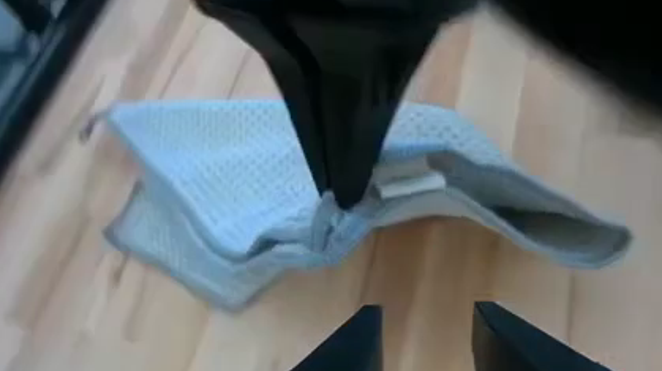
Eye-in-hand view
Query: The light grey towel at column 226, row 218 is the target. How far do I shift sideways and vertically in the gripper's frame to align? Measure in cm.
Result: 11.7 cm to the left, 5.5 cm down
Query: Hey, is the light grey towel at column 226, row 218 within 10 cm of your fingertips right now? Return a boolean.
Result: false
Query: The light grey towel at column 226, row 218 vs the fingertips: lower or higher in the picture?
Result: higher
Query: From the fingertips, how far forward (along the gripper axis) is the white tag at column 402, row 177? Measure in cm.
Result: 9.5 cm
